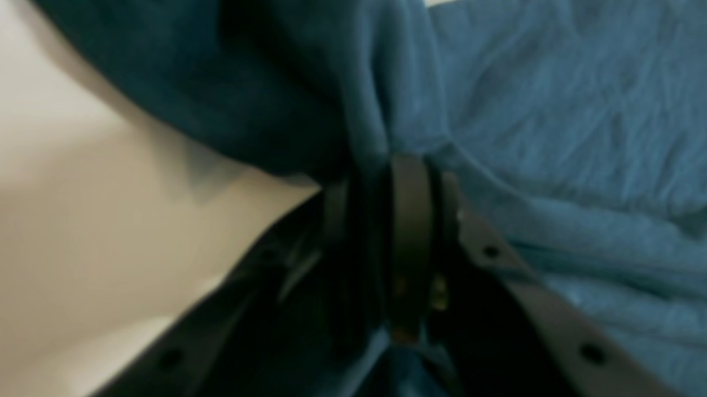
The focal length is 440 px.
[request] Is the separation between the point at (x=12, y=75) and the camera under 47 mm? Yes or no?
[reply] No
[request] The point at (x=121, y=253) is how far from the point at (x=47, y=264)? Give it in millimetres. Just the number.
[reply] 16
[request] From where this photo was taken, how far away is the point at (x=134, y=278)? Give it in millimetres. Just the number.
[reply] 116
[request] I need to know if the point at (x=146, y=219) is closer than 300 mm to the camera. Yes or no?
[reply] Yes
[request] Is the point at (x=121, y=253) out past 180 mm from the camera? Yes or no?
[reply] No
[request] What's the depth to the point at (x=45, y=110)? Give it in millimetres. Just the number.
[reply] 111
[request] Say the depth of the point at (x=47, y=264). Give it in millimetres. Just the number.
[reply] 110
